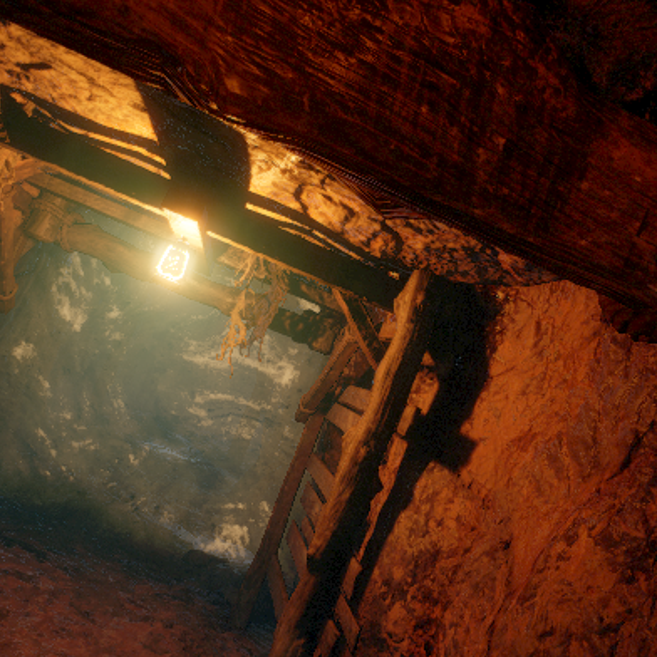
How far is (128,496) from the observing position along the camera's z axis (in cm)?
1006

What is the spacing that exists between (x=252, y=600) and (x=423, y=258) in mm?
4991

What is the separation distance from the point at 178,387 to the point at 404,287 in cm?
1686

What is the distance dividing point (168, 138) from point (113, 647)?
5.01m

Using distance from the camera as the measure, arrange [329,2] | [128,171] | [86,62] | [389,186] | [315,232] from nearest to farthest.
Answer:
1. [329,2]
2. [389,186]
3. [86,62]
4. [128,171]
5. [315,232]

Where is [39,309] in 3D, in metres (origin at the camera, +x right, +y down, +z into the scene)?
(-4.97, -0.33, 9.55)

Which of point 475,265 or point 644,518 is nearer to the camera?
point 644,518

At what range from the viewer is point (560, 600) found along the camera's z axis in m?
2.53

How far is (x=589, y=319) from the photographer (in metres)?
3.35

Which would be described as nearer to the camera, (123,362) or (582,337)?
(582,337)

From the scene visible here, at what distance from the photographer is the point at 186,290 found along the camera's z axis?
695 centimetres

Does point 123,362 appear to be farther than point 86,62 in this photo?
Yes

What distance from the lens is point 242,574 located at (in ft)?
27.2

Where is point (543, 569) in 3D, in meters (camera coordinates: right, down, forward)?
(1.13, 1.26, 2.76)

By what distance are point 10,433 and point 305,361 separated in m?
5.74

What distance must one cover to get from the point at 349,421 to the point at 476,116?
5.13 meters

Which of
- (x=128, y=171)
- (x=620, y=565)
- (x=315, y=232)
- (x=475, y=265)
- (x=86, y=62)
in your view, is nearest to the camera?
(x=620, y=565)

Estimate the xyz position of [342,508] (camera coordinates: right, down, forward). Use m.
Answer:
(0.13, 1.46, 4.35)

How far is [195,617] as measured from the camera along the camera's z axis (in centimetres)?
645

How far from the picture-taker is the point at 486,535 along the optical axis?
354 cm

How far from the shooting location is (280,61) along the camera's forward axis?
2.81ft

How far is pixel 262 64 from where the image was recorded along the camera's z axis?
85 centimetres

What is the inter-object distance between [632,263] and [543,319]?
9.69 feet
